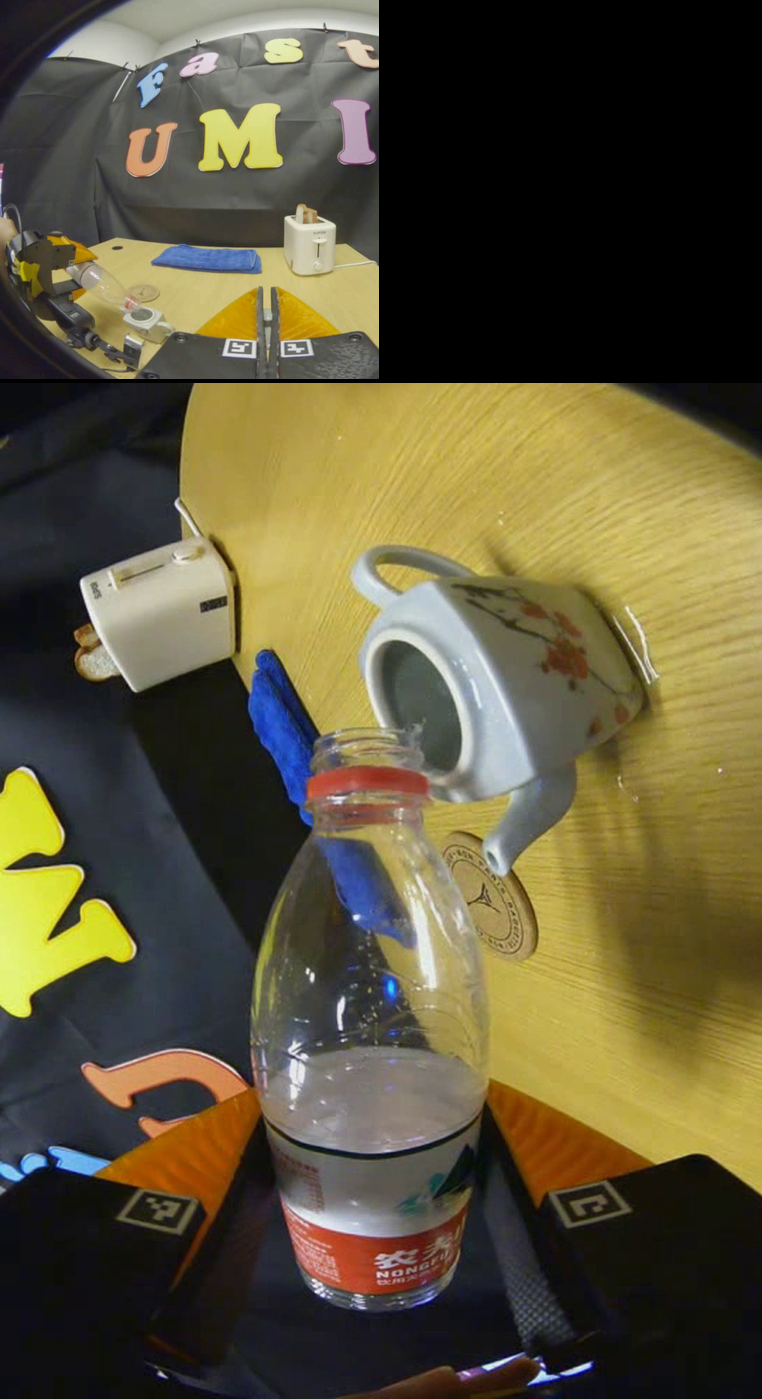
Q1. What is the depth value of the white toaster at <310, 244>? Use m.
A1. 0.40 m

Q2. Could you estimate how far the point at <130, 148> is from the camera? Use m.
A2. 1.11 m

Q3. Less than 0.09 m from the camera: is that where the lidless teapot at <147, 321> is?
A3. No

Q4. How far from the camera would you say the coaster at <144, 292> is? Use m.
A4. 0.44 m

Q5. camera distance: the point at <172, 322> less than the folded blue towel at <207, 258>?
A5. Yes

Q6. The point at <311, 237> — depth? Use m.
A6. 0.40 m

Q7. In this picture, how far from the camera is the point at <133, 287>? Use m.
A7. 0.47 m

